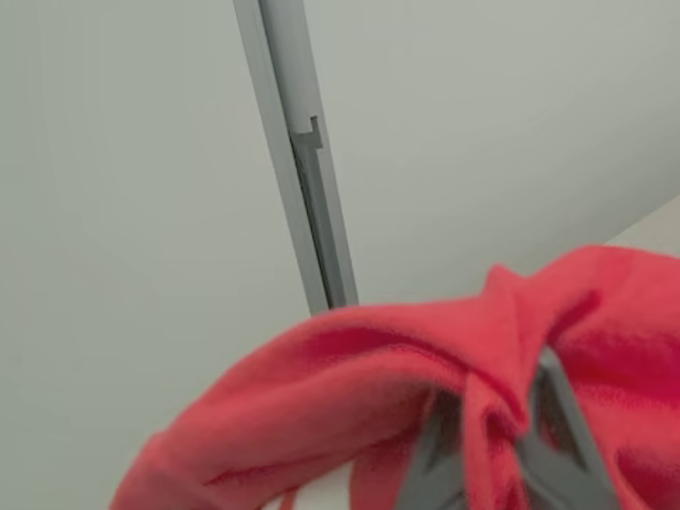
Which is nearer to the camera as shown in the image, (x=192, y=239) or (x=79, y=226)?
(x=79, y=226)

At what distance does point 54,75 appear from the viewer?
62.9 cm

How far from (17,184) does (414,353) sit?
0.599 metres

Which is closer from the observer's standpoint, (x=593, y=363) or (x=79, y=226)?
(x=593, y=363)

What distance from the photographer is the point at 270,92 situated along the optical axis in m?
0.756

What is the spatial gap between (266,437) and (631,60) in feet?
4.009

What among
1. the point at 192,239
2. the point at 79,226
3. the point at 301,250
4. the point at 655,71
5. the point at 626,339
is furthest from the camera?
the point at 655,71

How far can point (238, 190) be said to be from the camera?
2.472ft

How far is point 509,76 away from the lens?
38.16 inches

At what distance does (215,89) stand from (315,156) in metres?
0.132

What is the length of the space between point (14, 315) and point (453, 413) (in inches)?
24.47

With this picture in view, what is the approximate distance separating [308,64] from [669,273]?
70.5cm

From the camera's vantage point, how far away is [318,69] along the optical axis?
0.779 metres

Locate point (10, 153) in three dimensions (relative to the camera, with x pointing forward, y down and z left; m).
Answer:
(0.619, -0.077, 0.249)

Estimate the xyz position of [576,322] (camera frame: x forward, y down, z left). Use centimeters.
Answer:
(10.0, 1.0, -3.5)

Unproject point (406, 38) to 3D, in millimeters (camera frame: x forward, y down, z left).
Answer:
(841, -255, -80)

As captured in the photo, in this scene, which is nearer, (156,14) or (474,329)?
(474,329)

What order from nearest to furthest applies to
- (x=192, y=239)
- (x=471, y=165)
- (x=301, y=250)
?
(x=192, y=239)
(x=301, y=250)
(x=471, y=165)

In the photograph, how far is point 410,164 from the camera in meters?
0.891

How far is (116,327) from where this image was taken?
0.698 metres

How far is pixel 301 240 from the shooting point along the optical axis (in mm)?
815

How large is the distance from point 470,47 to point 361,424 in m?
0.880

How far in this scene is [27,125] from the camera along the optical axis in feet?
2.041
